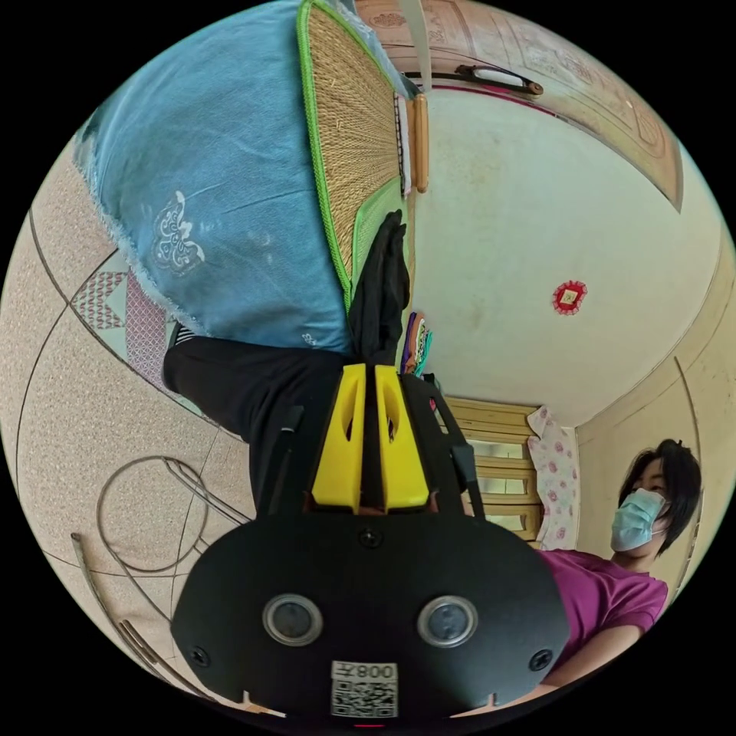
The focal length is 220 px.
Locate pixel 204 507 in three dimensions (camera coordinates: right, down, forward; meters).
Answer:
(-1.020, 0.802, 0.921)

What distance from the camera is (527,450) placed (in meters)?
2.837

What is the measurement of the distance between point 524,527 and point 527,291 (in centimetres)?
318.2

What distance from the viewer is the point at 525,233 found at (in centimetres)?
127.2

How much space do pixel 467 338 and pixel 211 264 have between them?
8.507ft

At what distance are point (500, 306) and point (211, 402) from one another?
2.408 m

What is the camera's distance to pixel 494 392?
125.23 inches

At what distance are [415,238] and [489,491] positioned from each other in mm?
3379

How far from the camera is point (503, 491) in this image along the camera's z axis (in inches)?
102.95

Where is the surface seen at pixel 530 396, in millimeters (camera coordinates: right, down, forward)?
(2665, 360, 3025)

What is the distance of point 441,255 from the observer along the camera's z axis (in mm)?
1704

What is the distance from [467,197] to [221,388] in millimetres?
1923

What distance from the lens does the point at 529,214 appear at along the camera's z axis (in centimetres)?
113.0

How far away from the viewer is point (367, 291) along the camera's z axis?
401mm

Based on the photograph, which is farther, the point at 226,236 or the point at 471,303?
the point at 471,303

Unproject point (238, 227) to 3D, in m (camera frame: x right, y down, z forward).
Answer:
(-0.182, -0.202, 0.221)

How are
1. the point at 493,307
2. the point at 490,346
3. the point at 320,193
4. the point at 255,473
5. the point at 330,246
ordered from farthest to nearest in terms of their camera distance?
1. the point at 490,346
2. the point at 493,307
3. the point at 255,473
4. the point at 330,246
5. the point at 320,193

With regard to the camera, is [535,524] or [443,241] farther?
[535,524]

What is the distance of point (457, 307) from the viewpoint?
2115 millimetres

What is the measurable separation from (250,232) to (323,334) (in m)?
0.235

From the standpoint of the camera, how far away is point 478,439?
3030 mm

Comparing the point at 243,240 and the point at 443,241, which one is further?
the point at 443,241

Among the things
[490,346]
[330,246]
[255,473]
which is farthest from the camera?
[490,346]
